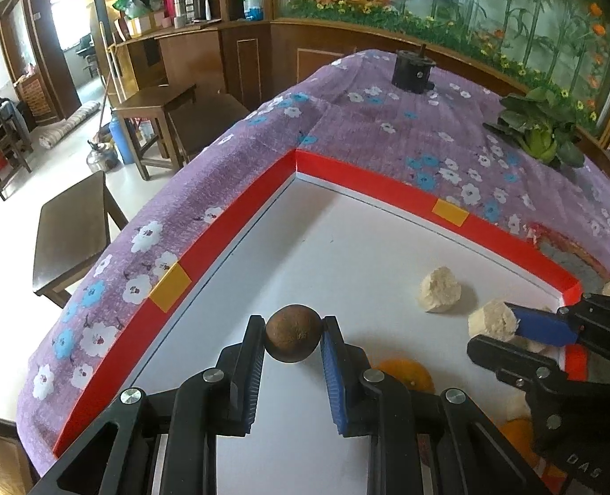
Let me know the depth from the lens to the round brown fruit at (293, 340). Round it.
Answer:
10 cm
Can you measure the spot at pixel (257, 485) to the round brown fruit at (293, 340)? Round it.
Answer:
8 cm
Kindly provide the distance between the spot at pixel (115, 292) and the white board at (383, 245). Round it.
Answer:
18 cm
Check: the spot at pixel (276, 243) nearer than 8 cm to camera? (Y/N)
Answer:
N
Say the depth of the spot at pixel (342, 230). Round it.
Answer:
18 cm
